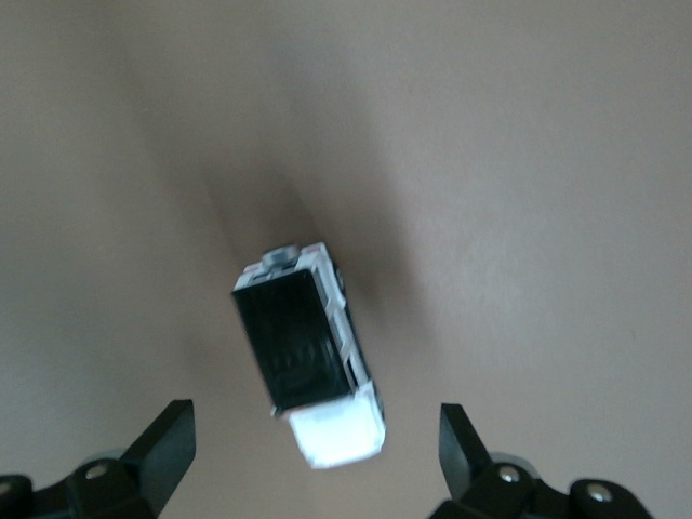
camera to the spot at [467, 323] distance pls
a: 0.13 m
b: 0.25 m
c: 0.04 m
d: 0.07 m
Answer: b
Distance, the spot at [317, 102] to the spot at [201, 104]?
a: 0.02 m
b: 0.07 m
c: 0.01 m
d: 0.04 m
Answer: b
How far away does the spot at [677, 338] sit from the point where this was shot?
a: 0.24 m
b: 0.14 m
Answer: a
What depth would a depth sensor at the camera report for the spot at [378, 249]?
a: 0.25 m
b: 0.43 m
c: 0.08 m
d: 0.14 m
Answer: a
please estimate depth for the spot at [225, 204]
a: 0.25 m
b: 0.92 m
c: 1.75 m
d: 0.48 m
Answer: a
what is distance between the spot at [677, 338] and the spot at [467, 323]
a: 0.12 m
b: 0.08 m
c: 0.27 m
d: 0.18 m
Answer: a
How far away does the spot at [317, 102] sit from the point where this was shot?
a: 0.13 m
b: 0.24 m
c: 0.08 m
Answer: b
